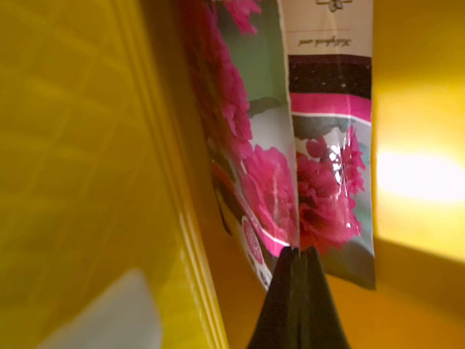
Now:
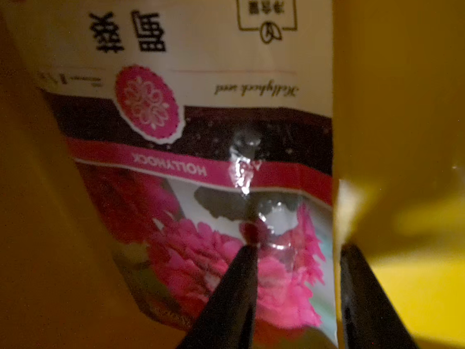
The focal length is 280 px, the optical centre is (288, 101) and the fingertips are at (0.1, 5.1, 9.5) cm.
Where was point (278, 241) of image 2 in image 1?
[333, 160]
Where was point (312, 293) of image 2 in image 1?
[355, 202]
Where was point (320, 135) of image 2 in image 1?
[363, 70]
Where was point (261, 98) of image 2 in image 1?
[327, 48]
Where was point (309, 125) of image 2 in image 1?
[357, 65]
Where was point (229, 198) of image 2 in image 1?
[301, 121]
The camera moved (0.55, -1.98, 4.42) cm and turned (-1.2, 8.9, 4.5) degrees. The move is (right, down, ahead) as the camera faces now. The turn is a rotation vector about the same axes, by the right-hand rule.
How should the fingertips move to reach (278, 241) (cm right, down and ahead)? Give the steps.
In image 1: (333, 160)
Lens distortion: small
Corrected for the turn = (333, 160) rotated by (1.2, -8.9, -4.5) degrees = (293, 151)
Disparity in y = 151 - 241 = -90 px
Pixels from centre = 151 - 101 = 50 px
Depth = (focal length × move down - pixels from centre × move ahead) / disparity = (280 × (-1.98) - 50 × 4.42) / (-90) = (-554.4 - 221) / (-90) = -775.4 / (-90) = 8.6 cm
Right of the camera ≈ -0.3 cm
Down from the camera ≈ 4.0 cm
From the fingertips = (right, down, depth) - fingertips = (-0.3, 4.0, 8.6) - (0.1, 5.1, 9.5) = (-0.4, -1.1, -0.9) cm
Would the fingertips close on that exact spot? maybe
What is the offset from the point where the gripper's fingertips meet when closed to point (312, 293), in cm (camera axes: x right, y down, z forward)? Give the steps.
In image 1: (355, 202)
Lens distortion: small
Corrected for the turn = (355, 202) rotated by (1.2, -8.9, -4.5) degrees = (317, 189)
Disparity in y = 189 - 293 = -104 px
Pixels from centre = 189 - 101 = 88 px
Depth = (focal length × move down - pixels from centre × move ahead) / disparity = (280 × (-1.98) - 88 × 4.42) / (-104) = (-554.4 - 388.96) / (-104) = -943.36 / (-104) = 9.1 cm
Right of the camera ≈ 0.8 cm
Down from the camera ≈ 5.8 cm
From the fingertips = (right, down, depth) - fingertips = (0.8, 5.8, 9.1) - (0.1, 5.1, 9.5) = (0.7, 0.7, -0.4) cm
Would the fingertips close on that exact spot? yes
